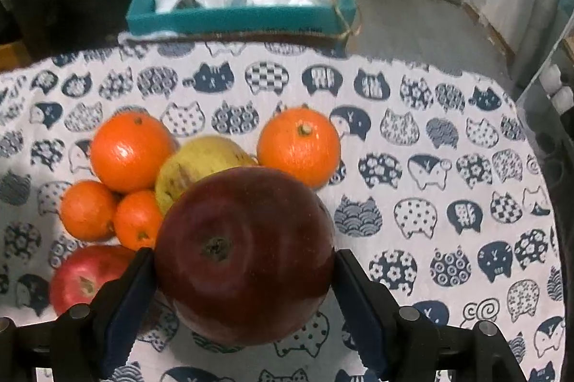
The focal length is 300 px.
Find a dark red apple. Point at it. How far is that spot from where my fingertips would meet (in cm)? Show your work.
Where the fingertips would meet: pixel (246, 259), depth: about 12.9 cm
Dark red apple: pixel (243, 256), depth: about 8.6 cm
Forward = object depth - fingertip depth = 8.6 - 12.9 = -4.3 cm
Right of the fingertips: about -0.1 cm
Down from the fingertips: about -1.3 cm
Straight-line distance = sqrt(forward^2 + right^2 + down^2) = sqrt((-4.3)^2 + (-0.1)^2 + (-1.3)^2) = 4.5 cm
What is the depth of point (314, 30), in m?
0.400
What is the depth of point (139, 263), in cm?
9.6
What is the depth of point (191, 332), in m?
0.180
